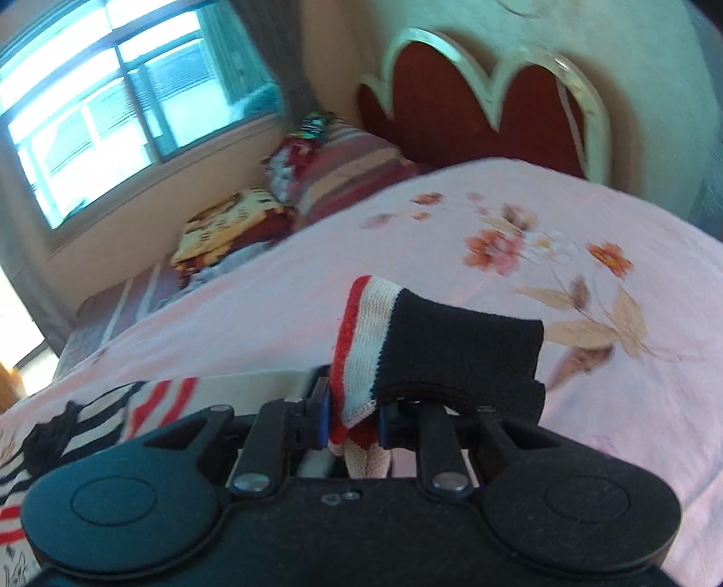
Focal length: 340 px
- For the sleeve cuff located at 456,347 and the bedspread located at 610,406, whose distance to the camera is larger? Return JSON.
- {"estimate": "bedspread"}
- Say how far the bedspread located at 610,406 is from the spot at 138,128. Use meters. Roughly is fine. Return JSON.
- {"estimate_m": 2.09}
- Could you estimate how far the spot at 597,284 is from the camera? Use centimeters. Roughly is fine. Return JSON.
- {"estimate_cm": 23}
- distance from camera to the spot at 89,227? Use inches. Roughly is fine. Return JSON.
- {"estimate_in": 55}
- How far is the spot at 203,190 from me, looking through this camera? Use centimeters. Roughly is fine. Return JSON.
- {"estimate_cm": 159}
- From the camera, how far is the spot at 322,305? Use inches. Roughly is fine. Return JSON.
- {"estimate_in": 13}
